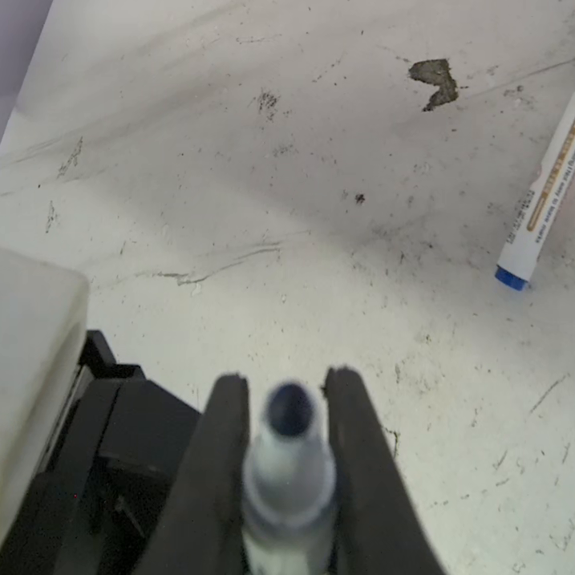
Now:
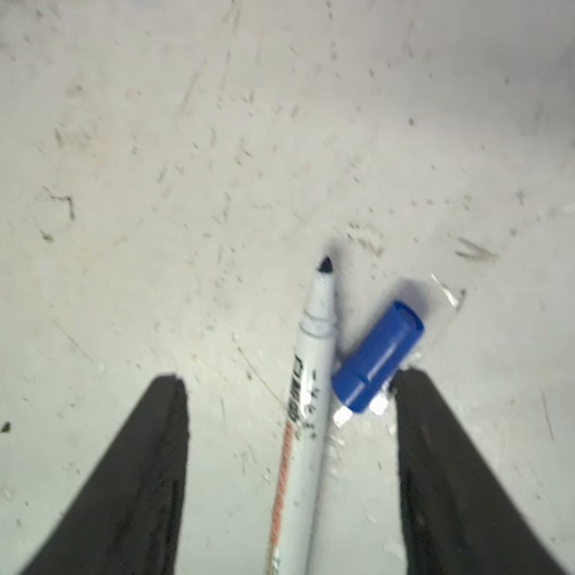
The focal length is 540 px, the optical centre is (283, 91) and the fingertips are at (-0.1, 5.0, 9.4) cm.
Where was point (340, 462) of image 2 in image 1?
out of view
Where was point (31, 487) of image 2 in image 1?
out of view
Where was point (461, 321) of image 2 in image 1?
out of view
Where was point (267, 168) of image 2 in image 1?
out of view
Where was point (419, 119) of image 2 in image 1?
out of view
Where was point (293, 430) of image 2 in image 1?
out of view
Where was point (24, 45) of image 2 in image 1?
[382, 276]
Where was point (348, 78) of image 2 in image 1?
out of view
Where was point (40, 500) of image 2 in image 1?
out of view
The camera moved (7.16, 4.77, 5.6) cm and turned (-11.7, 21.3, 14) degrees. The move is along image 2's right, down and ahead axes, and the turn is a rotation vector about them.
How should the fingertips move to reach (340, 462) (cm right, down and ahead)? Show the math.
Match in image 1: out of view, so can't triangulate
Estimated depth ≈ 18.8 cm
Right of the camera ≈ 2.0 cm
Down from the camera ≈ 12.1 cm
From the fingertips = (right, down, depth) - fingertips = (2.0, 12.1, 18.8) - (-0.1, 5.0, 9.4) = (2.1, 7.1, 9.4) cm
Between the fingers? no
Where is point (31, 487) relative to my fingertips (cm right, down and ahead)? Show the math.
Match in image 1: out of view, so can't triangulate
Estimated depth ≈ 23.7 cm
Right of the camera ≈ -11.0 cm
Down from the camera ≈ 16.3 cm
From the fingertips = (right, down, depth) - fingertips = (-11.0, 16.3, 23.7) - (-0.1, 5.0, 9.4) = (-10.9, 11.3, 14.3) cm
Between the fingers? no
